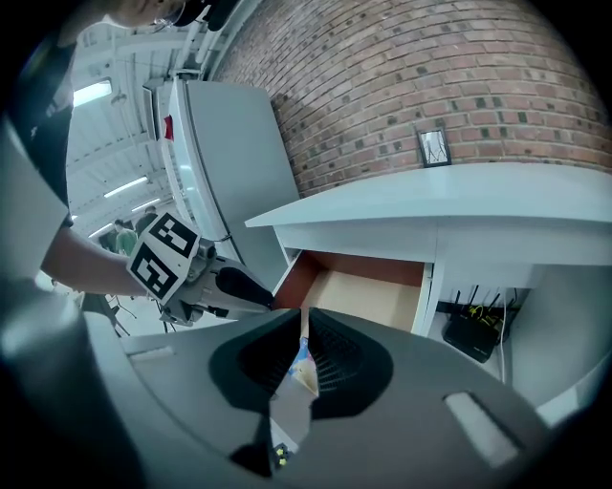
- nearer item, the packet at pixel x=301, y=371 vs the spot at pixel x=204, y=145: the packet at pixel x=301, y=371
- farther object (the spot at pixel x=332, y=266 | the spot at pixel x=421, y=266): the spot at pixel x=332, y=266
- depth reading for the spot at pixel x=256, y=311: 18.4 centimeters
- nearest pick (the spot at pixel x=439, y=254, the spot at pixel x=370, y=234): the spot at pixel x=439, y=254
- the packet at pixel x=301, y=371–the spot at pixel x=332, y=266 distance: 26.5 centimeters
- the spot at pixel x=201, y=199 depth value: 52.0 centimeters
